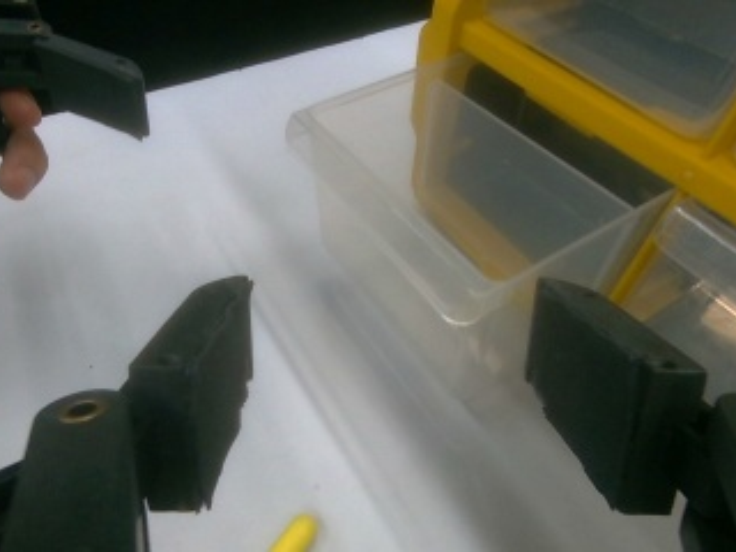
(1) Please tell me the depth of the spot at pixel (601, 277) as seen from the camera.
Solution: 0.197 m
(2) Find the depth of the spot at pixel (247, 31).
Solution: 0.426 m
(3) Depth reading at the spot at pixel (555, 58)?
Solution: 0.205 m
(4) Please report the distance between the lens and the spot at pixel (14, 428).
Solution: 0.216 m
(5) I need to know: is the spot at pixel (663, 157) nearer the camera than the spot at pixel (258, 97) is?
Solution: Yes
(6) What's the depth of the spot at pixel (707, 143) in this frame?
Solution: 0.167 m
